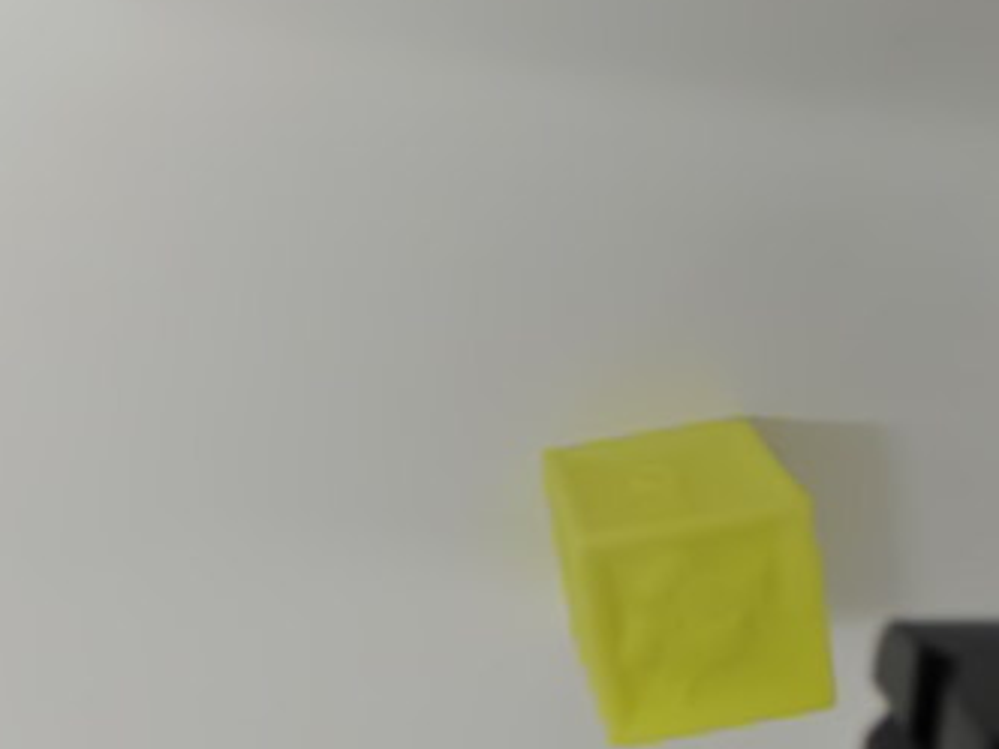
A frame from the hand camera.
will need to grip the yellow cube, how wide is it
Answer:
2.2 inches.
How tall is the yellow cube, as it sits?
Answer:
2.1 inches.
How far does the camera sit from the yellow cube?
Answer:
13.7 inches.
